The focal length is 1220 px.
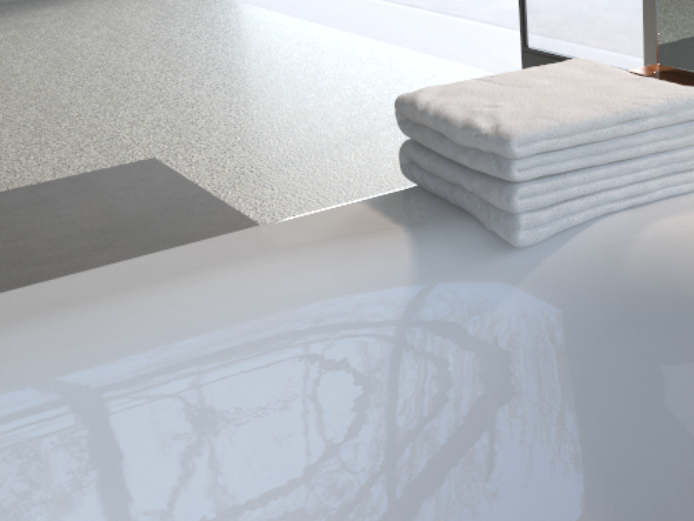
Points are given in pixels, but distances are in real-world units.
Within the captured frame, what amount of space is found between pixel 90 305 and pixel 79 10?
541 centimetres

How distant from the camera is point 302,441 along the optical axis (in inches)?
55.6

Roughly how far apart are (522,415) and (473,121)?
0.35 m

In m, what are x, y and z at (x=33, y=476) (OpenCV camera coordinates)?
(-0.32, 0.22, 1.29)

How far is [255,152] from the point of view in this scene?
369cm

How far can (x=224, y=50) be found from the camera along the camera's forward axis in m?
5.17

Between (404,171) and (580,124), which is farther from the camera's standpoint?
(404,171)

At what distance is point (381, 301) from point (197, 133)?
8.54ft

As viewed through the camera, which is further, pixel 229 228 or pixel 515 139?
pixel 229 228

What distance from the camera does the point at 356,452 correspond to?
1434mm

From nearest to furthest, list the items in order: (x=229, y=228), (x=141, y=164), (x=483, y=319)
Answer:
(x=483, y=319) < (x=229, y=228) < (x=141, y=164)

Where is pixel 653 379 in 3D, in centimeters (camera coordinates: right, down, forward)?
(35, 14, 139)

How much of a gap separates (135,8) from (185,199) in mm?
3326

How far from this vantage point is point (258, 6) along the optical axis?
20.2 ft

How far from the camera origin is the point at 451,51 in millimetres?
4767

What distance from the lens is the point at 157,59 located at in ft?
16.7

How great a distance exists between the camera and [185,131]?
157 inches

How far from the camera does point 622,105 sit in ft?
4.79

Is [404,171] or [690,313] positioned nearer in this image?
[690,313]

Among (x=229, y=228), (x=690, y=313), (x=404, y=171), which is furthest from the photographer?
(x=229, y=228)

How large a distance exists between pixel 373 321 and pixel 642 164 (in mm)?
384

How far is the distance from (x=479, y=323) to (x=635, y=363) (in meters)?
0.19

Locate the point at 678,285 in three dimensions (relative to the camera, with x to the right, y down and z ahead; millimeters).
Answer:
(378, 30, 1382)
